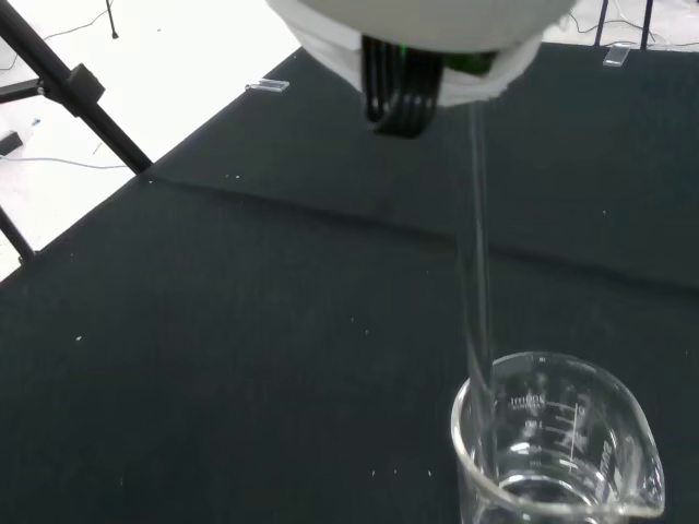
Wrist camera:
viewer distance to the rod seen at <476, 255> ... 45.2 centimeters
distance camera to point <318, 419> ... 37.1 centimeters
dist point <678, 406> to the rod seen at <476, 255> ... 15.5 centimeters
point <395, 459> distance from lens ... 34.6 centimeters
